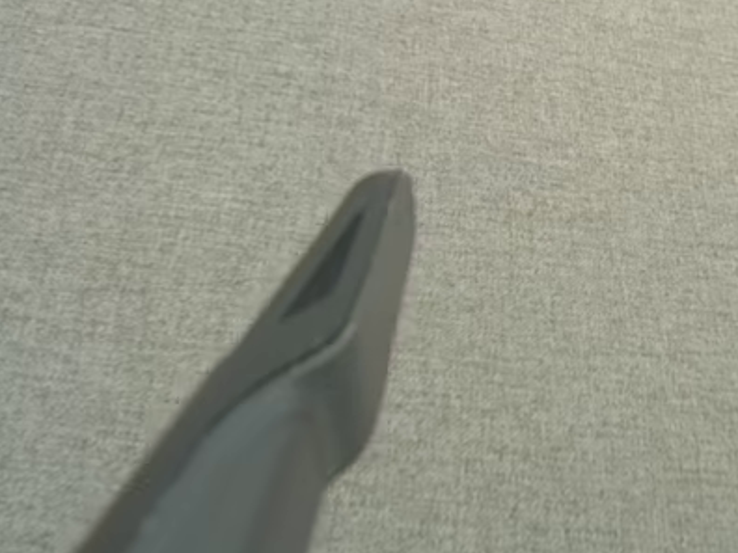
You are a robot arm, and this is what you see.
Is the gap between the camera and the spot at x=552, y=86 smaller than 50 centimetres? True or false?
True
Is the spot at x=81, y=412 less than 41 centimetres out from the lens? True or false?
True
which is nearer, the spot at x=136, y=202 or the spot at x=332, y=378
The spot at x=332, y=378
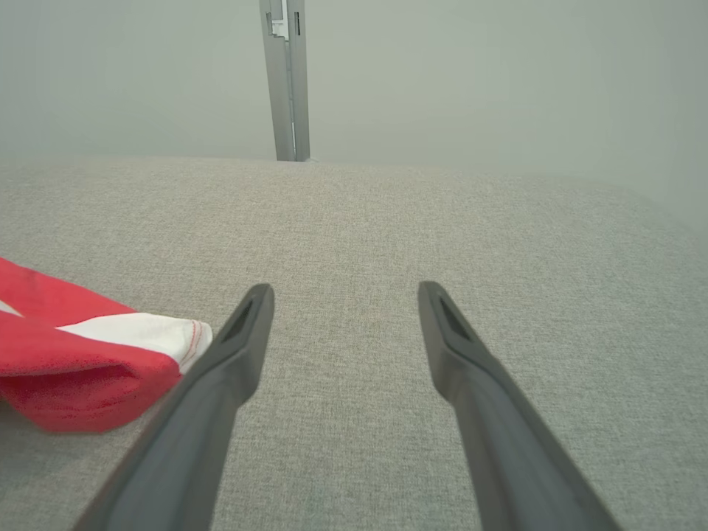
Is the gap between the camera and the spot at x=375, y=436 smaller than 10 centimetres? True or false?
False
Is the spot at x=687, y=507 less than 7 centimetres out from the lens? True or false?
False
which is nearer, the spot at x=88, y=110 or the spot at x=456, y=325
The spot at x=456, y=325
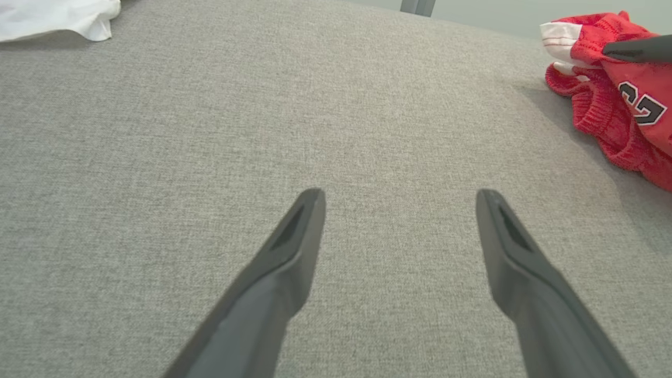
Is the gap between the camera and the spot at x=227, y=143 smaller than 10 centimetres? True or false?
False
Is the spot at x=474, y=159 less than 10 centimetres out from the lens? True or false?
False
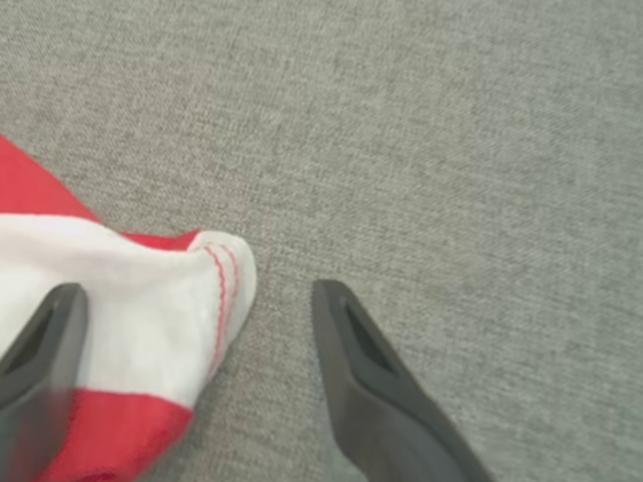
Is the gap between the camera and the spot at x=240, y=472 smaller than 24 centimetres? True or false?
True
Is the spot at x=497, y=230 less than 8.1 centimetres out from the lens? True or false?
False
